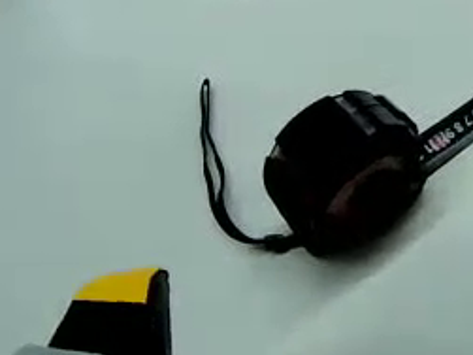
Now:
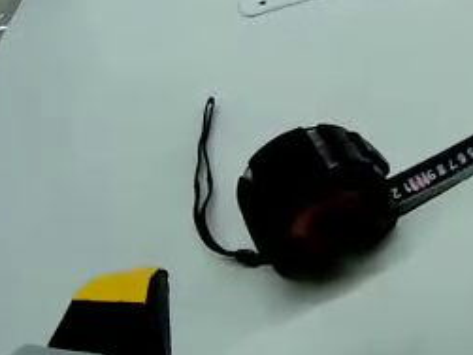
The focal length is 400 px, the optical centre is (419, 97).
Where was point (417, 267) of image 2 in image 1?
[449, 228]
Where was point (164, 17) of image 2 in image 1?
[139, 4]
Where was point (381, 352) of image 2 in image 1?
[429, 319]
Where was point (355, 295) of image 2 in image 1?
[392, 265]
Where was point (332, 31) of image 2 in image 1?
out of view
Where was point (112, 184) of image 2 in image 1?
[111, 186]
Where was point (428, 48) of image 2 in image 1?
[419, 9]
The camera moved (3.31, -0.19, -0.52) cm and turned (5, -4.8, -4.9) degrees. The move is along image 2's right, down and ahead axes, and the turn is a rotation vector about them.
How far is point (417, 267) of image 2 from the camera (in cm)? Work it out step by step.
In image 1: (449, 228)
Lens distortion: too large to triangulate
Estimated depth ≈ 24.5 cm
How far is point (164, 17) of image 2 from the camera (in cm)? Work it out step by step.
In image 1: (139, 4)
Lens distortion: too large to triangulate
Estimated depth ≈ 47.0 cm
